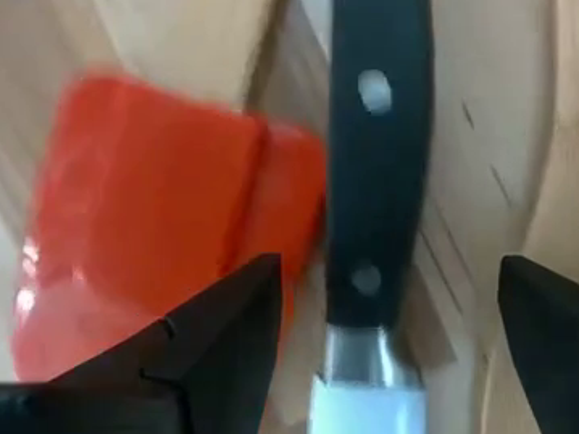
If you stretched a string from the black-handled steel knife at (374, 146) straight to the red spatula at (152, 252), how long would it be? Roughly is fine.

2 inches

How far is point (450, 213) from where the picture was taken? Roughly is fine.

5 inches

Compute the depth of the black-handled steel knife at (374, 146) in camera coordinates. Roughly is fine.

4 inches

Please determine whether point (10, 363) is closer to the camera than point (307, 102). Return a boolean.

false

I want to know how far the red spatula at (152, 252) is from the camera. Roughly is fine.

5 inches

